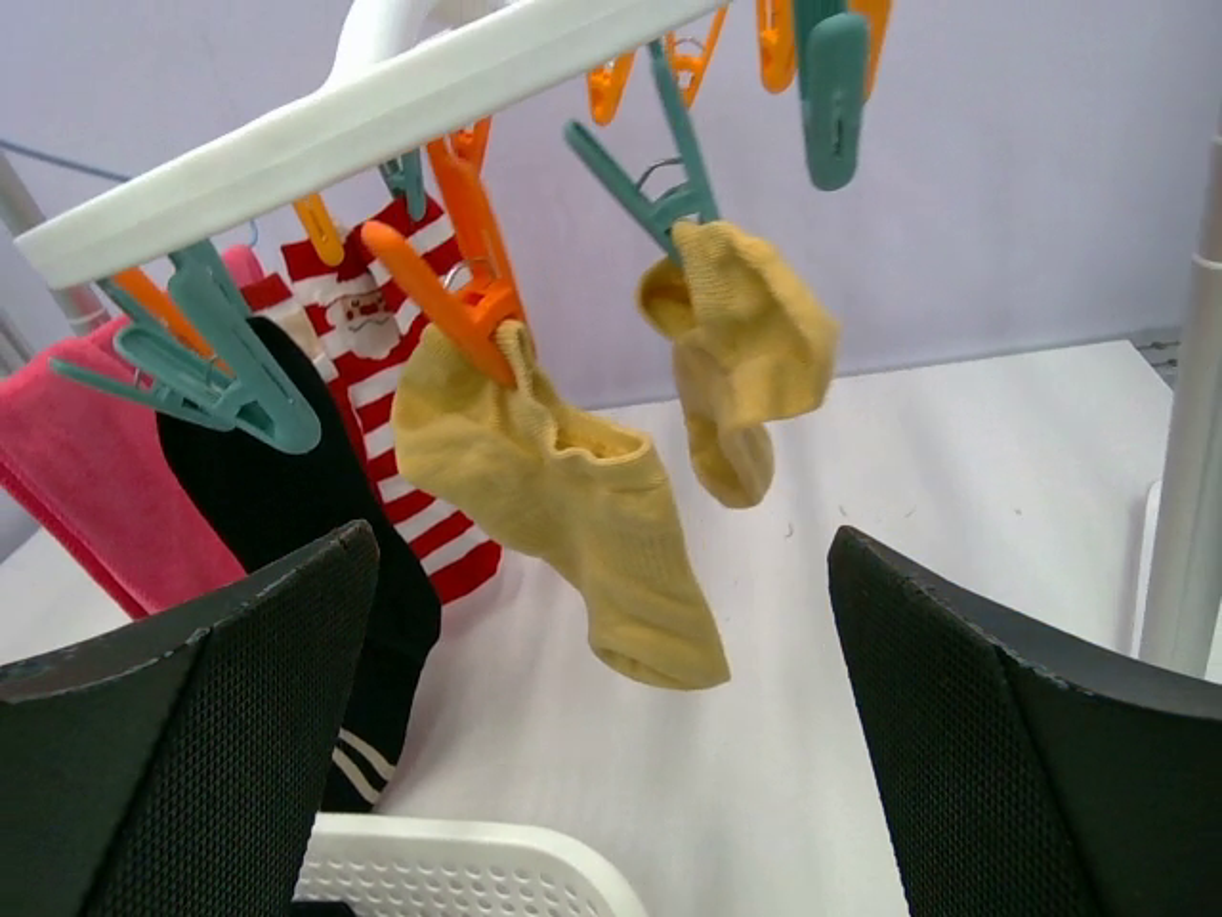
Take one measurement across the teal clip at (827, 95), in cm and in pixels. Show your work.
Real size: about 1.7 cm
Edges: (800, 95), (863, 95)
Size in pixels = 863 - 800 = 63 px
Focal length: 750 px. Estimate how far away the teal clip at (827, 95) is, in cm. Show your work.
Depth = focal length * real size / size in pixels = 750 * 1.7 / 63 = 20.2 cm
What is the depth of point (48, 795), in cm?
6.4
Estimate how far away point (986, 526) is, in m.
0.494
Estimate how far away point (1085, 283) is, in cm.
63.1
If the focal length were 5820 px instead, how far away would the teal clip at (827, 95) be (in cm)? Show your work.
Depth = focal length * real size / size in pixels = 5820 * 1.7 / 63 = 157.0 cm
